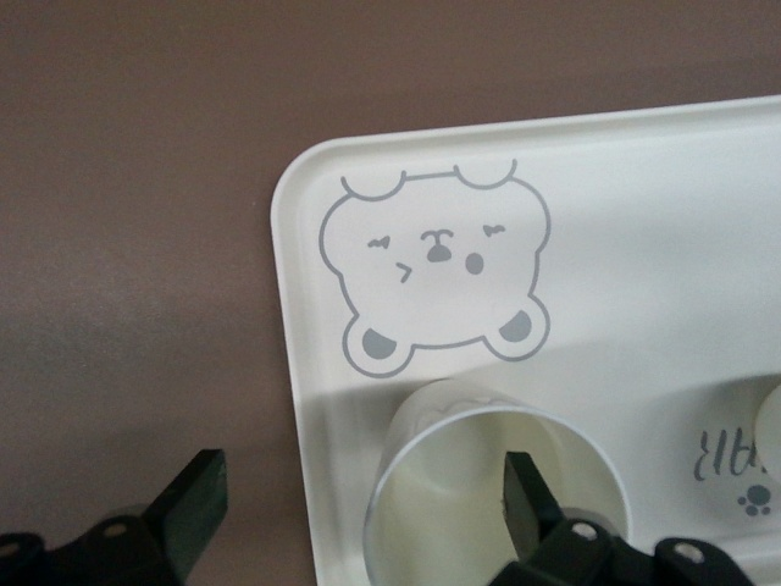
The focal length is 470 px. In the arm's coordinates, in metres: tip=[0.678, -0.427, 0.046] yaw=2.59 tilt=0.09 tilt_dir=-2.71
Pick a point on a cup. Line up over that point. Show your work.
Cup: at (430, 524)
Going straight down, the gripper lands at: (364, 477)
Error right in the picture: about 0.027 m
Error up in the picture: about -0.038 m
Picture right, in the arm's axes = (cos(yaw), sin(yaw)) = (cos(2.59), sin(2.59)) = (-0.852, 0.524)
Picture up, in the arm's axes = (-sin(yaw), cos(yaw)) = (-0.524, -0.852)
Move = error right * picture right + error up * picture up = 0.027 * (-0.852, 0.524) + (-0.038) * (-0.524, -0.852) = (-0.003, 0.047) m
Target = tip + move = (0.678, -0.427) + (-0.003, 0.047) = (0.675, -0.380) m
Distance to move = sqrt((-0.003)^2 + 0.047^2) = 0.047 m
Lined up before the move (within 0.02 m)? 0.047 >= 0.02, so no
